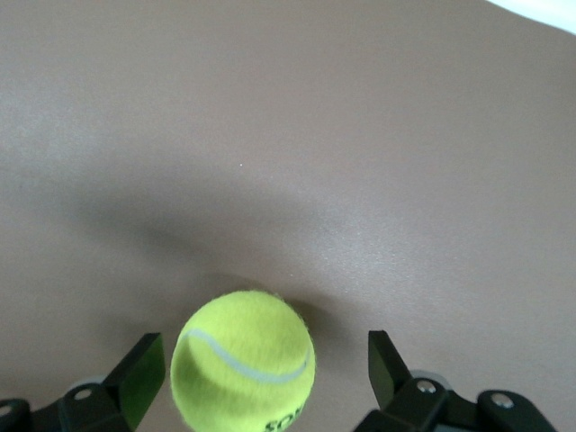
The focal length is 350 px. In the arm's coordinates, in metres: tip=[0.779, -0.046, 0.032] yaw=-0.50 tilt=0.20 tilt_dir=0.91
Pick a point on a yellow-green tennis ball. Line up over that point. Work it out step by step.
Yellow-green tennis ball: at (243, 369)
Where the gripper would land: (267, 344)
Error right in the image: about -0.010 m
Error up in the image: about -0.004 m
Image right, in the arm's axes = (cos(yaw), sin(yaw)) = (cos(-0.50), sin(-0.50)) = (0.878, -0.479)
Image up, in the arm's axes = (-sin(yaw), cos(yaw)) = (0.479, 0.878)
Move = error right * image right + error up * image up = -0.010 * (0.878, -0.479) + (-0.004) * (0.479, 0.878) = (-0.011, 0.001) m
Goal = tip + move = (0.779, -0.046) + (-0.011, 0.001) = (0.768, -0.045) m
Distance to move = sqrt((-0.011)^2 + 0.001^2) = 0.011 m
Lined up before moving (within 0.02 m)? 0.011 < 0.02, so yes
